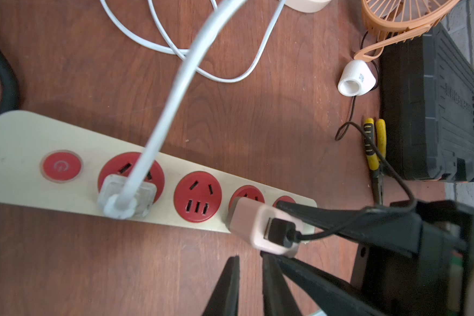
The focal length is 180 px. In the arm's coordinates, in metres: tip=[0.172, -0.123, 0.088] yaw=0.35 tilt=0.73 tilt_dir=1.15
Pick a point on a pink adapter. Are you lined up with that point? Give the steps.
Pink adapter: pixel (250, 225)
Spot straight below the gripper: (217, 230)
Error right in the picture ≈ 0.009 m
Error up in the picture ≈ 0.012 m
Picture right, in the arm's axes = (cos(yaw), sin(yaw)) = (cos(0.35), sin(0.35)) = (0.939, 0.343)
Picture up, in the arm's axes = (-sin(yaw), cos(yaw)) = (-0.343, 0.939)
Move = error right × picture right + error up × picture up = 0.009 × (0.939, 0.343) + 0.012 × (-0.343, 0.939) = (0.004, 0.014) m
Goal = tip + move = (0.172, -0.123) + (0.004, 0.014) = (0.176, -0.109) m
Distance to move = √(0.004² + 0.014²) = 0.015 m
Lined up (within 0.02 m)? 0.015 < 0.02, so yes
